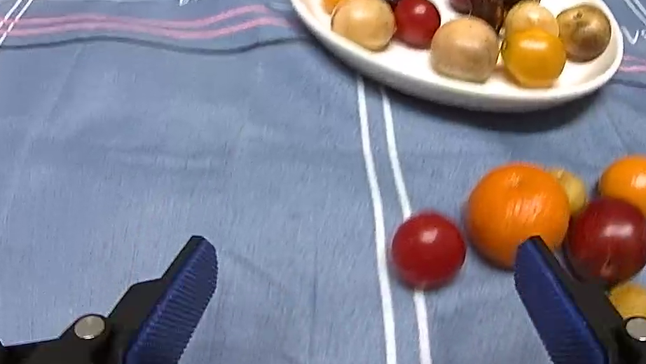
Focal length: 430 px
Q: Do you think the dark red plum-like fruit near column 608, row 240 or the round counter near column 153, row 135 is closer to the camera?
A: dark red plum-like fruit
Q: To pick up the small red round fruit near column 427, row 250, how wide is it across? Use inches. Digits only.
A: 1.2
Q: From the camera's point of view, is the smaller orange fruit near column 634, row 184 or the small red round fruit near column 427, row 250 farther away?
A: smaller orange fruit
